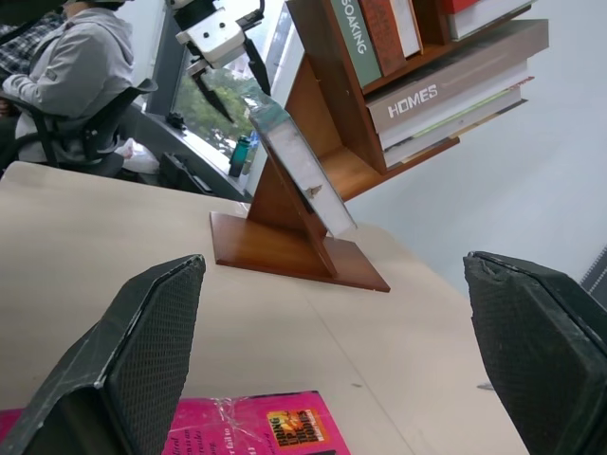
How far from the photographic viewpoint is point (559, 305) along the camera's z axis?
0.068m

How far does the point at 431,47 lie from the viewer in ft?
1.484

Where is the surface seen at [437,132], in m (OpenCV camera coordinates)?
(0.191, -0.130, 0.510)

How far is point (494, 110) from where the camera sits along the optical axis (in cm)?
51.4

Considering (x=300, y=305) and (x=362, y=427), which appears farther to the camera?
(x=300, y=305)

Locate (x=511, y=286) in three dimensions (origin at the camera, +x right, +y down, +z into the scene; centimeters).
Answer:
(4.5, 1.3, 7.9)

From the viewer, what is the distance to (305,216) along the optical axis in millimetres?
502

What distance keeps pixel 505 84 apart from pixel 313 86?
0.271 meters

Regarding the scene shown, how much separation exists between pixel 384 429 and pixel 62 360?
340 millimetres

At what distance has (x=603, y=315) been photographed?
0.065 meters

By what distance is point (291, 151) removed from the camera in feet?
1.406

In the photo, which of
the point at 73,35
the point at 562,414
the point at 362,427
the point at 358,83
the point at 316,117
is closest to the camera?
the point at 562,414

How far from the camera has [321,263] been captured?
581 mm

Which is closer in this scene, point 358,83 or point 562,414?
point 562,414

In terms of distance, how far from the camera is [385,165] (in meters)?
0.509

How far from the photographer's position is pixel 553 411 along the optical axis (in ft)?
0.215

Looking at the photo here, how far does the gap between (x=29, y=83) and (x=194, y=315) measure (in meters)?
1.313

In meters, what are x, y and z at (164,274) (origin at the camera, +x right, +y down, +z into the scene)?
(-0.030, 0.011, 0.083)

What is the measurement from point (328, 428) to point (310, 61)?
18.75 inches

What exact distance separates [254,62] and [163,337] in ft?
1.343

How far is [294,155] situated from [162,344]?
37.2cm

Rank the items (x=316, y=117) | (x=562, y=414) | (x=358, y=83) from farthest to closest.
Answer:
(x=316, y=117) → (x=358, y=83) → (x=562, y=414)

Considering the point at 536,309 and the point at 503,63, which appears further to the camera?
the point at 503,63
